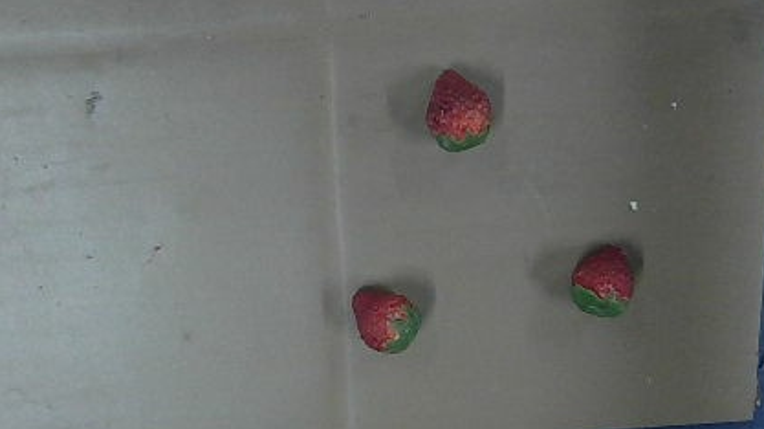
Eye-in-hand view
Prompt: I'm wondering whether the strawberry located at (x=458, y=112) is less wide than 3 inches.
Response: yes

